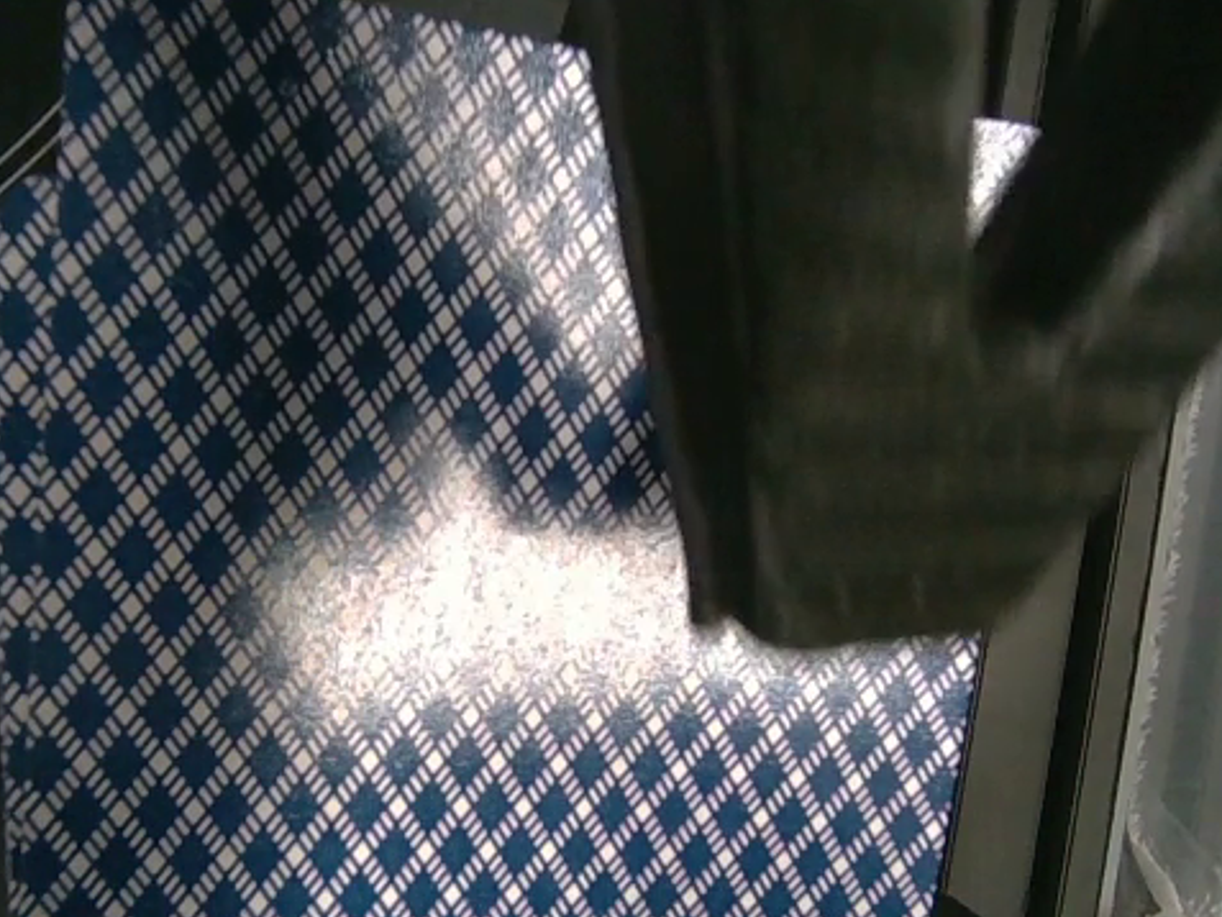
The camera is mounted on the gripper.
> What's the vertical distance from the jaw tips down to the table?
Roughly 0.144 meters
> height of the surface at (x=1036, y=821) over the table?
Roughly 0.000 meters
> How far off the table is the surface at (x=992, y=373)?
Roughly 0.201 meters
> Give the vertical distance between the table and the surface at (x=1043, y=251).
Roughly 0.200 meters
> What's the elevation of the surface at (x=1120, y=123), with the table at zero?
Roughly 0.202 meters
